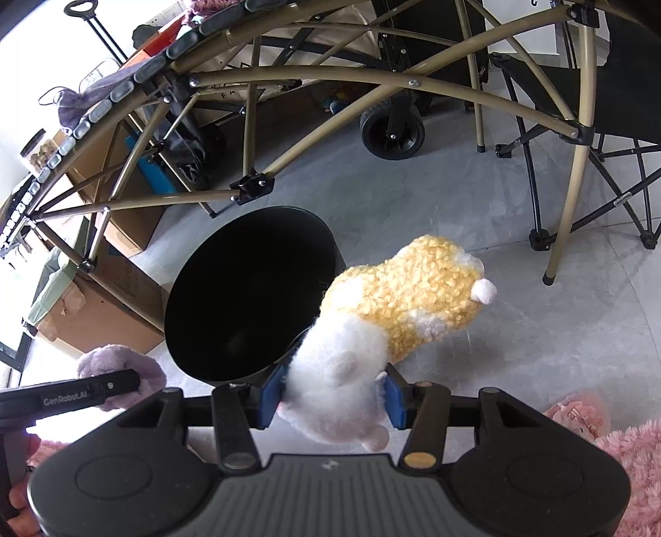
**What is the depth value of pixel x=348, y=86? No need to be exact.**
Around 1021 millimetres.

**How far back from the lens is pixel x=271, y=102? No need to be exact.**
Around 1112 millimetres.

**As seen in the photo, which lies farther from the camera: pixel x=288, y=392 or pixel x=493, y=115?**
Pixel x=493, y=115.

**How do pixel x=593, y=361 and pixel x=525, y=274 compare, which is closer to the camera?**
Pixel x=593, y=361.

